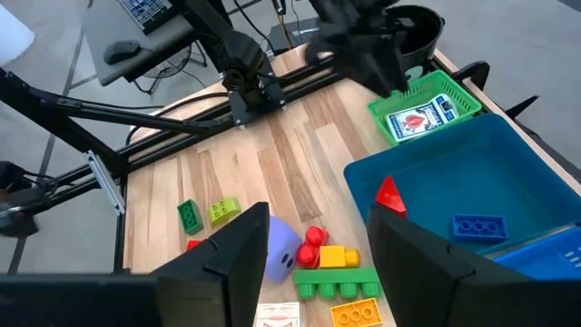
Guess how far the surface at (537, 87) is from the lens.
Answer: Approx. 57.2 inches
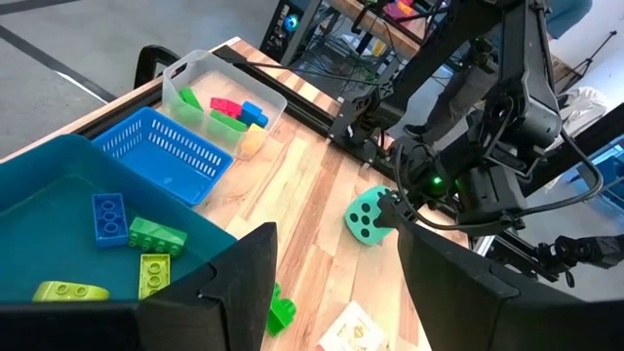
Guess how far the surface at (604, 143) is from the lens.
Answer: Approx. 22.6 inches
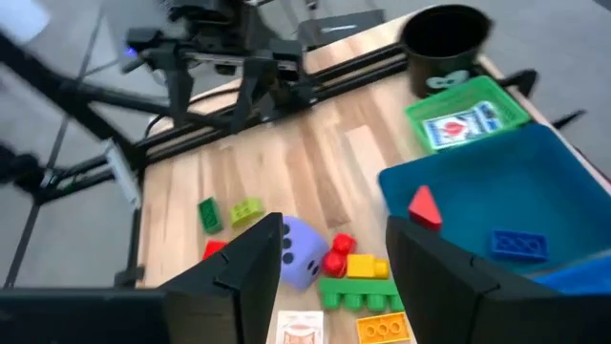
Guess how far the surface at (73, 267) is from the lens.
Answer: Approx. 66.8 inches
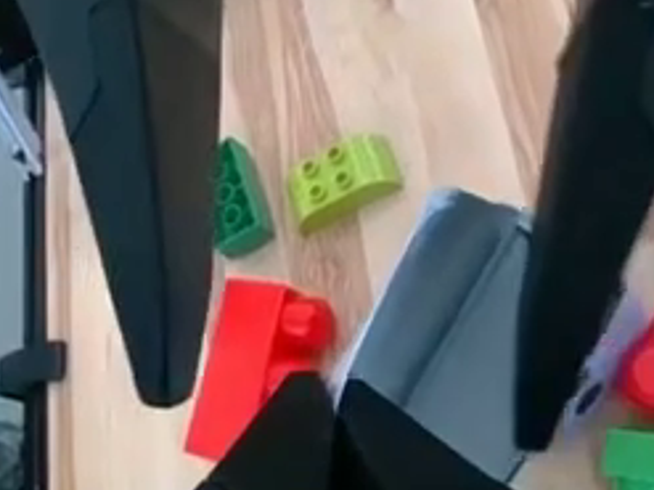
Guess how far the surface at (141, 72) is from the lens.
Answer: Approx. 4.0 inches
